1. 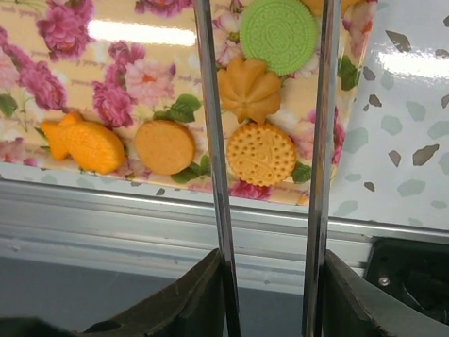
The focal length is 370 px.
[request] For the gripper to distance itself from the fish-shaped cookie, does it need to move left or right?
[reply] right
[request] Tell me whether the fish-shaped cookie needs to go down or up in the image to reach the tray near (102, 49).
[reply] up
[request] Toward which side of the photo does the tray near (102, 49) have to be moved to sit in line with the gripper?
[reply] right
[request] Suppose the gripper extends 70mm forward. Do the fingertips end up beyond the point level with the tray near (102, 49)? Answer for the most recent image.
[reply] no
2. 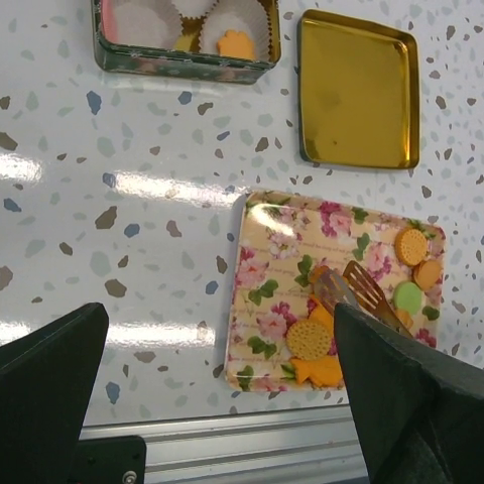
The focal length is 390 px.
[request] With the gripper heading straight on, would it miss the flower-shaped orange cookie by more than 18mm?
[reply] yes
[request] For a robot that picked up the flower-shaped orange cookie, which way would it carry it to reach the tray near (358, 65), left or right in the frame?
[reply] right
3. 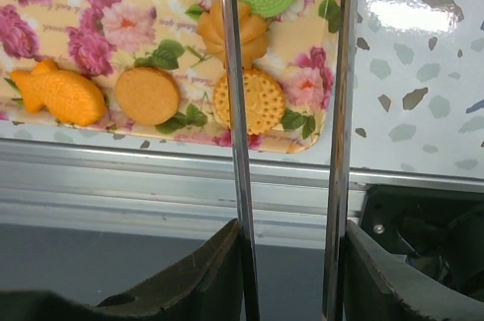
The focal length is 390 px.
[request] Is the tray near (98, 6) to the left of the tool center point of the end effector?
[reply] yes
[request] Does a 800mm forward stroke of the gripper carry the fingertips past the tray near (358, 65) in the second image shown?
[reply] yes
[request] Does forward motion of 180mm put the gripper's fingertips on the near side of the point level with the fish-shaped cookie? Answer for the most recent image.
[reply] no
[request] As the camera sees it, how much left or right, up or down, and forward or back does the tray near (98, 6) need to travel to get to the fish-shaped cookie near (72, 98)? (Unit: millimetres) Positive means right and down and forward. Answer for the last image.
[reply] -26, +51, +18
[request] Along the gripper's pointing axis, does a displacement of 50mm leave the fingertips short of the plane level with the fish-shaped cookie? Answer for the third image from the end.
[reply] yes
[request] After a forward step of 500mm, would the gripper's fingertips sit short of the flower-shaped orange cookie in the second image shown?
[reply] no
